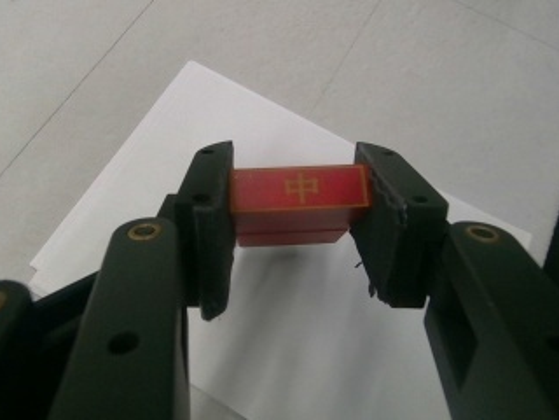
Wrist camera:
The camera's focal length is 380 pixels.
Give a pixel on a red stamp block, and its distance along the optical axis in cm.
(299, 189), 8.3 cm
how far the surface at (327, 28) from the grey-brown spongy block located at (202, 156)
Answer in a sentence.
No grey-brown spongy block in view, so I can't say.
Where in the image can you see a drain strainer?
I don't see a drain strainer.
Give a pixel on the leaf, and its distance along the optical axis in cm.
I don't see any leaf in this image.
